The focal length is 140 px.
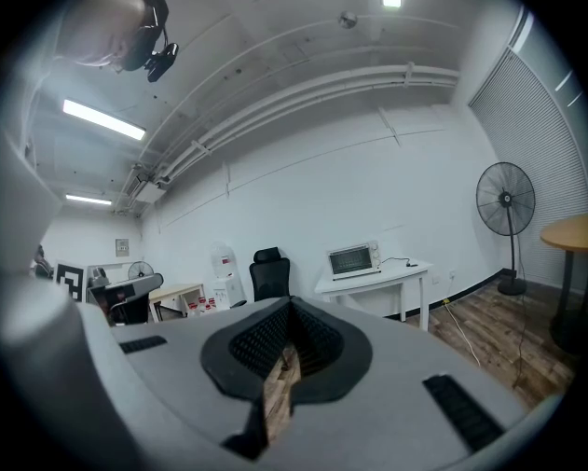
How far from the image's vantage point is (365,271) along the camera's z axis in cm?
102.2

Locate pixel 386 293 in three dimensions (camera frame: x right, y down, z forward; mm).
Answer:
(1024, 651, 1347)

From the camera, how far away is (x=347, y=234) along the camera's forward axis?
1.500 metres

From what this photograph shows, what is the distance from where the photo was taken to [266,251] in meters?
1.736

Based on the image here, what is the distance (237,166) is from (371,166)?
6.351ft

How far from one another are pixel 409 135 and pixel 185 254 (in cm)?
410.5

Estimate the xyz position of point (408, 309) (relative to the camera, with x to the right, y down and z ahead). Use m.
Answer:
(1.309, 0.856, 1.250)

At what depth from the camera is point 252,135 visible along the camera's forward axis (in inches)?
76.81

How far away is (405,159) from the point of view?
4.164 feet

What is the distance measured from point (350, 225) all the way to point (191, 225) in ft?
8.862

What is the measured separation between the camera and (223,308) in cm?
168.0

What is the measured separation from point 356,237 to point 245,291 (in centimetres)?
164.7

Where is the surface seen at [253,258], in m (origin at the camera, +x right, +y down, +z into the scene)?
(-0.498, 0.292, 1.699)

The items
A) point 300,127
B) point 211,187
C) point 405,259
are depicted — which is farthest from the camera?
point 211,187

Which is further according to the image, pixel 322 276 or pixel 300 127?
pixel 300 127

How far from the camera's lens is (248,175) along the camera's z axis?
1924mm

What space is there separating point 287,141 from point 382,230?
1706mm

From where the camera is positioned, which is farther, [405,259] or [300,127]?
[300,127]

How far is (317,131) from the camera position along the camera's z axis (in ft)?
5.316

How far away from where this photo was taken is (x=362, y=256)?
1.036 metres

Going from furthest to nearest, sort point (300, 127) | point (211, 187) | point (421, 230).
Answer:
point (211, 187), point (300, 127), point (421, 230)

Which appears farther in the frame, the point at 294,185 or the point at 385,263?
the point at 294,185

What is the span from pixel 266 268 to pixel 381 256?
52.43 inches
